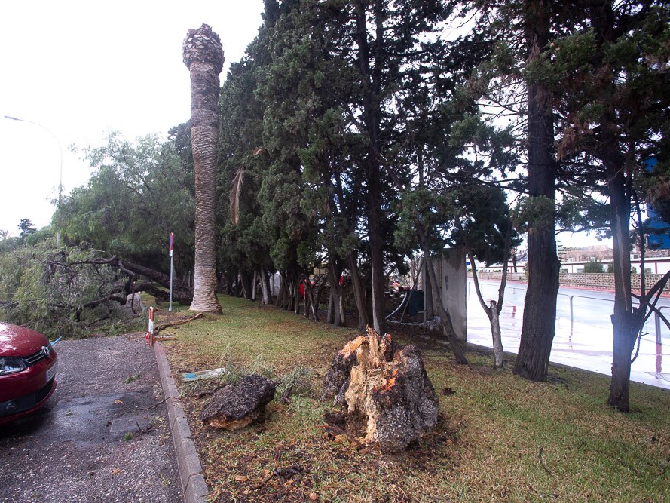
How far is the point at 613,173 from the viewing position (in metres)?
5.16

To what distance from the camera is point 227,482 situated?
10.2ft

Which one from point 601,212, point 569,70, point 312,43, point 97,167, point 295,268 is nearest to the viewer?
point 569,70

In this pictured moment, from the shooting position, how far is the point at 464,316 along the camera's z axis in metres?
10.8

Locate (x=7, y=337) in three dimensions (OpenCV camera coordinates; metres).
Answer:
(-3.58, 0.94, 4.51)

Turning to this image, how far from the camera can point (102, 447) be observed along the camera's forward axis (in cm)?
401

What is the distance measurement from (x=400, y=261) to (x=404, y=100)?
16.2ft

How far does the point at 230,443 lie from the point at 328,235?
6520 millimetres

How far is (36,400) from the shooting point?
431 centimetres

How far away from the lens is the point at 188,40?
13730 millimetres

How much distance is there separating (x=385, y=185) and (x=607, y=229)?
461 cm

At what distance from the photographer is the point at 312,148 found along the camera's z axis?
8349mm

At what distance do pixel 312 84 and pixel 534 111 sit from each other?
4.63 meters

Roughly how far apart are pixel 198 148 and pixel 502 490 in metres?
13.0

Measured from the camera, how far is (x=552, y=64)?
4536mm

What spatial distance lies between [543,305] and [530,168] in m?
2.01

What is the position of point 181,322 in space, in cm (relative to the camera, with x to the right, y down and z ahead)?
(-414, 191, 1131)

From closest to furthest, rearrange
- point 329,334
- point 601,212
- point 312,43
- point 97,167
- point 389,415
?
point 389,415, point 601,212, point 312,43, point 329,334, point 97,167

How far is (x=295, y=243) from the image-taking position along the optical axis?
12388 mm

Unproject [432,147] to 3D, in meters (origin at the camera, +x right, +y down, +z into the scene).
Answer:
(1.88, -2.02, 8.34)

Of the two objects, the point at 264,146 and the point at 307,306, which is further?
the point at 307,306

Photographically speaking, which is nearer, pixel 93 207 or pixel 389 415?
pixel 389 415

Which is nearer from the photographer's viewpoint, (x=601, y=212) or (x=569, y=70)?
(x=569, y=70)
